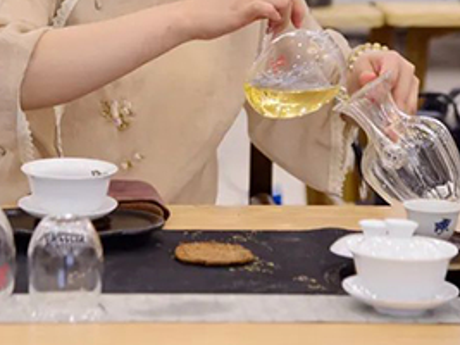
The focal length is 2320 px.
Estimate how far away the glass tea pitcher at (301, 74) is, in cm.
239.3
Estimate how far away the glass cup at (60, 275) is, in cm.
206.8
